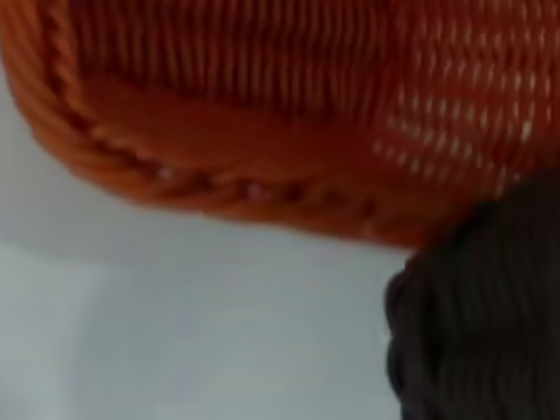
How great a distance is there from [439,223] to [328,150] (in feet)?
0.206

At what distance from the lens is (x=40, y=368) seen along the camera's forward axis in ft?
1.199

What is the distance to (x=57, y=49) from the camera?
0.260 meters

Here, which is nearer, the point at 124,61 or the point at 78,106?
the point at 78,106

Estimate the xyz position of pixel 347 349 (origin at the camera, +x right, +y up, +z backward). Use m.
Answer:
(0.022, -0.046, -0.426)

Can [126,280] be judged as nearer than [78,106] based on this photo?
No

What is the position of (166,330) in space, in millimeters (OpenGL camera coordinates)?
(-34, -36, -387)

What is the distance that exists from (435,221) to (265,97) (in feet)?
0.276

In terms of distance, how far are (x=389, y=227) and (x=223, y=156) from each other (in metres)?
0.050

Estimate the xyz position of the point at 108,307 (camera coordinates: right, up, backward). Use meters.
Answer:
(-0.049, -0.028, -0.375)

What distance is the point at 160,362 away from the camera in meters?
0.387

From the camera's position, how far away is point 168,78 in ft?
1.192

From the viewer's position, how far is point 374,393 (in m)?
0.437

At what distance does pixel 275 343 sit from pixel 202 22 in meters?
0.107

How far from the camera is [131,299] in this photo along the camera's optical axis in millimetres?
378

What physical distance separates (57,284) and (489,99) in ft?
0.468

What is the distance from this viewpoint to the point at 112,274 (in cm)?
37.4

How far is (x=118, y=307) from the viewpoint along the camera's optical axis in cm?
37.6

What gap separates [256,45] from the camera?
37.9cm

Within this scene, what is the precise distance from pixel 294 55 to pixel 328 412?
120 millimetres
